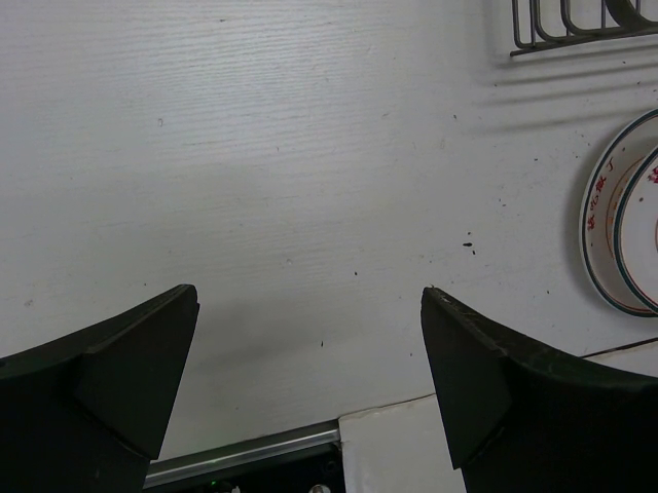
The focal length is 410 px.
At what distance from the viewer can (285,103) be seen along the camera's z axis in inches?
10.56

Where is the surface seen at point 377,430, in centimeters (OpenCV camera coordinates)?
(4.6, 14.5, 32.3)

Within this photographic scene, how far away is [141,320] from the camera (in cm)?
10.6

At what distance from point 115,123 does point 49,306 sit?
0.12m

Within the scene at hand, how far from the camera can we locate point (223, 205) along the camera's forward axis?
0.886ft

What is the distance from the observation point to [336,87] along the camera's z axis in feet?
0.90

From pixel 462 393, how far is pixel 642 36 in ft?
1.22

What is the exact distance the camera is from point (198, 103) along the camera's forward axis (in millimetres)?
256

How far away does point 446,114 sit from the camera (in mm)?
295

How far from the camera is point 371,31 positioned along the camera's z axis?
0.27m

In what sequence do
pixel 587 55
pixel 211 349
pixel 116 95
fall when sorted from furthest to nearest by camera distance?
pixel 587 55 → pixel 211 349 → pixel 116 95

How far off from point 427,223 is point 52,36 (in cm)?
26.9

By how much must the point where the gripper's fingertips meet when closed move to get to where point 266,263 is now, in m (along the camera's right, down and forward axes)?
(-0.033, -0.008, 0.134)

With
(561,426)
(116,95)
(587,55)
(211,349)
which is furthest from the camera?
(587,55)

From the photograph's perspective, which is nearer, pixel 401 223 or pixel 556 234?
pixel 401 223

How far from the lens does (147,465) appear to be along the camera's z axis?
11.1 cm

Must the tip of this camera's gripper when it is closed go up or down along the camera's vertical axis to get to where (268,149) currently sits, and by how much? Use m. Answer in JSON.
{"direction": "up", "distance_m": 0.085}

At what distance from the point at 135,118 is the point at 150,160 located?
0.088 feet

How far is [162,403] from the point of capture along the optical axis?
0.392 feet

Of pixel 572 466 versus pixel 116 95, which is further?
pixel 116 95

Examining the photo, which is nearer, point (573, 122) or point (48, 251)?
point (48, 251)

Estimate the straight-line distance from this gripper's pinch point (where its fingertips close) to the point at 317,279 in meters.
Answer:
0.14

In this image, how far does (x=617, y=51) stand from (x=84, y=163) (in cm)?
40.2

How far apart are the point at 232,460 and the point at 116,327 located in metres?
0.24

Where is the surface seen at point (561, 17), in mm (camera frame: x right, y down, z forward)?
(182, -176, 302)

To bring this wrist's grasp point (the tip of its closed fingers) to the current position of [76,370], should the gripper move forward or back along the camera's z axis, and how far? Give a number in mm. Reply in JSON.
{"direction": "back", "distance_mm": 71}

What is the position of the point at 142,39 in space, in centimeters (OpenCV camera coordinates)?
(-10.9, -12.9, 24.3)
